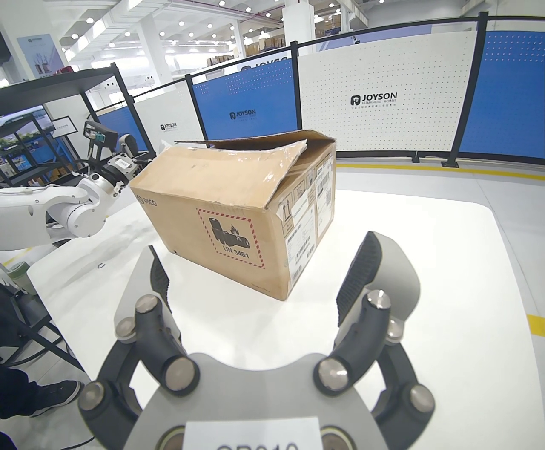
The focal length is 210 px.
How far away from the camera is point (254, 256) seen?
0.28m

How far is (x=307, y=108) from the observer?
224.1 cm

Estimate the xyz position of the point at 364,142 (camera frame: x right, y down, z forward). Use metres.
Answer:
(1.090, -0.918, 2.223)

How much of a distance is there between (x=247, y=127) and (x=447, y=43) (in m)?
2.13

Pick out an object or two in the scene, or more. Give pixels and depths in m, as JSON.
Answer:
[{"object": "box", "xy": [239, 213], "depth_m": 0.238}]

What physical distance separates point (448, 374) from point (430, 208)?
0.34 meters

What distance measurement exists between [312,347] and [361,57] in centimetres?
245.0

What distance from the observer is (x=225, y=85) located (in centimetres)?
244.9

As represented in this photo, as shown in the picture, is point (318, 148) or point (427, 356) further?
point (318, 148)

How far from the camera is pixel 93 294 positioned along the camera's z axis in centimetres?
40.7

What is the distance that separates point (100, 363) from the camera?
28.8 cm

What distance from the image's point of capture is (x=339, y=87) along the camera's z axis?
78.88 inches

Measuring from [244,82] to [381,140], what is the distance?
5.518 ft

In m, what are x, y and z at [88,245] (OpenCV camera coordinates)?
(-0.496, 0.051, 0.569)

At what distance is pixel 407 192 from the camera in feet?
5.51

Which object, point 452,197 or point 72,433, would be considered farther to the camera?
point 452,197

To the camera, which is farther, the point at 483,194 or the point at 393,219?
the point at 483,194

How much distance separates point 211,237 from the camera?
1.015ft
